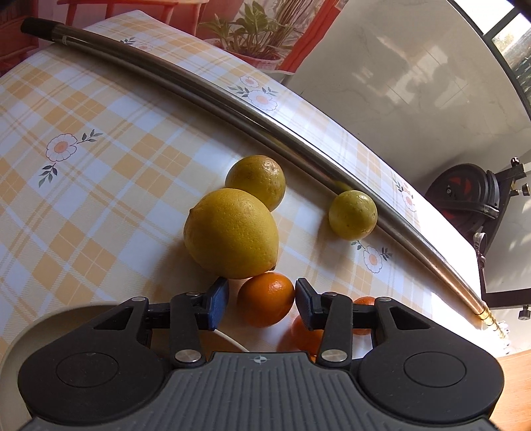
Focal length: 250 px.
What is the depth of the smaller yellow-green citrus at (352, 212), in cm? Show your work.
Actual size: about 4.7 cm
Opposite edges: (344, 239), (360, 191)
Size in the image = sqrt((360 - 344)^2 + (239 - 191)^2) = 51 px
Distance = focal length * actual size / size in the image = 250 * 4.7 / 51 = 23.0 cm
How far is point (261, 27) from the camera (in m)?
0.675
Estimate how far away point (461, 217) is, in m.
0.869
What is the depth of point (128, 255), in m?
0.151
